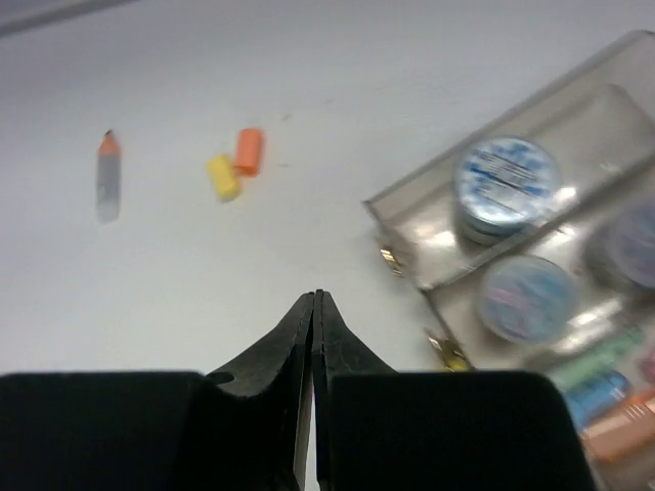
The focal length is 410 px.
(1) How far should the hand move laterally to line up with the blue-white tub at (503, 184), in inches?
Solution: 4.6 in to the right.
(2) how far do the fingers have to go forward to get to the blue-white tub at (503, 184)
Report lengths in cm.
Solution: Roughly 11.7 cm.
